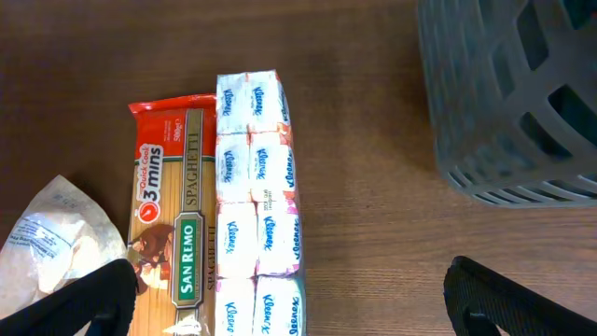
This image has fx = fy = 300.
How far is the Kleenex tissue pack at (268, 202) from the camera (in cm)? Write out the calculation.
Physical size ~ 5.9 cm
Edge pixels: (218, 202), (298, 202)
Size in the image = 298 - 218 = 80 px
Depth = focal length * physical size / size in the image = 300 * 5.9 / 80 = 22.1 cm
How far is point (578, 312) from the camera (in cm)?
24.3
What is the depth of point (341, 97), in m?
0.314
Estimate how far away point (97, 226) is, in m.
0.271
